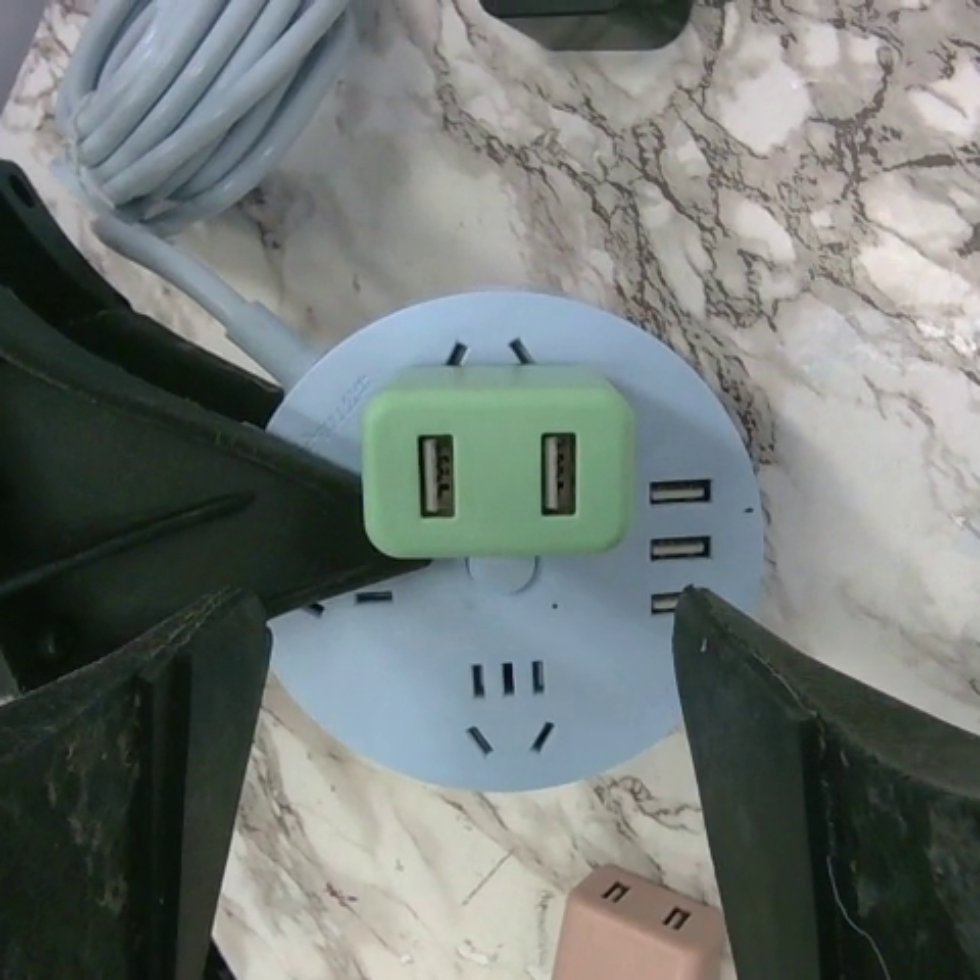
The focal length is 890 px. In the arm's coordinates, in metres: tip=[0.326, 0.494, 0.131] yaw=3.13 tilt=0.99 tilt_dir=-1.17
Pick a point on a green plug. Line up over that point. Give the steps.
Green plug: pixel (495, 439)
Where the gripper would land: (571, 586)
Error right in the picture ~ 0.016 m, ignoring height (the point only appears left of the landing spot because of the viewpoint)
Error up in the picture ~ 0.026 m
Picture right, in the arm's axes = (cos(yaw), sin(yaw)) = (cos(3.13), sin(3.13)) = (-1.000, 0.012)
Picture up, in the arm's axes = (-sin(yaw), cos(yaw)) = (-0.012, -1.000)
Move = error right * picture right + error up * picture up = 0.016 * (-1.000, 0.012) + 0.026 * (-0.012, -1.000) = (-0.016, -0.026) m
New position = tip + move = (0.326, 0.494) + (-0.016, -0.026) = (0.310, 0.468) m
Length of the move = sqrt((-0.016)**2 + (-0.026)**2) = 0.031 m
Lined up before moving (within 0.02 m)? 0.031 >= 0.02, so no
